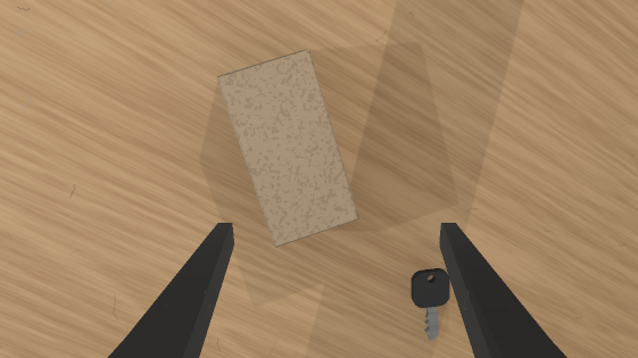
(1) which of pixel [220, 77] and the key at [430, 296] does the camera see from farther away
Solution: Measured from the camera, the farther of pixel [220, 77] and the key at [430, 296] is the key at [430, 296].
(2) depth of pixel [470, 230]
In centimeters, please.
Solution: The camera is separated from pixel [470, 230] by 26.1 cm.
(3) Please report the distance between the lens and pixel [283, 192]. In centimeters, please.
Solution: The distance from the camera to pixel [283, 192] comes out to 21.7 cm.
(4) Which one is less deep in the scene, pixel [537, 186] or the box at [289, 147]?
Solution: Out of pixel [537, 186] and the box at [289, 147], closest to the camera is the box at [289, 147].
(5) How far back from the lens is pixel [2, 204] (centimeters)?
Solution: The estimated depth of pixel [2, 204] from the camera is 22.7 cm.
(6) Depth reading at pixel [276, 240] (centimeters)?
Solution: Looking through the camera, pixel [276, 240] is about 22.1 cm away.
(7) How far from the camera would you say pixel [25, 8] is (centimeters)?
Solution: Pixel [25, 8] sits 21.3 cm from the camera.
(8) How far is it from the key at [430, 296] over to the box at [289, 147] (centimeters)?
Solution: The distance of the key at [430, 296] from the box at [289, 147] is about 10.8 cm.
